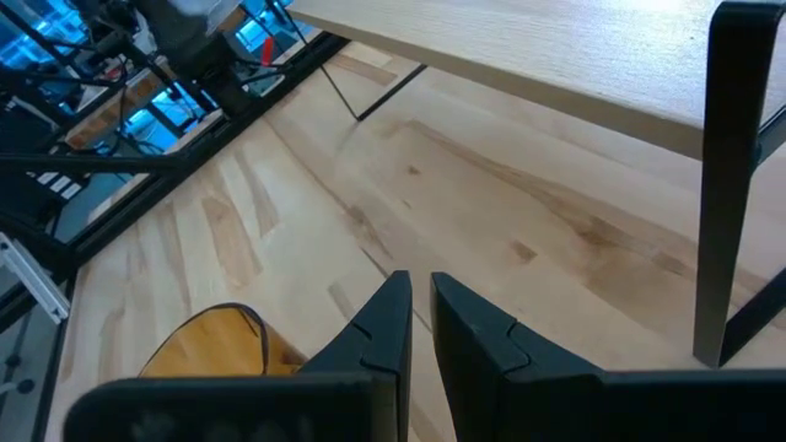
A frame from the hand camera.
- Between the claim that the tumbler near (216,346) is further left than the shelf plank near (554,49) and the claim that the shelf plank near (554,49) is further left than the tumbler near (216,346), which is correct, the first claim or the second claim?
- the first claim
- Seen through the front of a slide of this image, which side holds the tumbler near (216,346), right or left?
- left
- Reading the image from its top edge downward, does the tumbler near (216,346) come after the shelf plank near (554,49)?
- yes
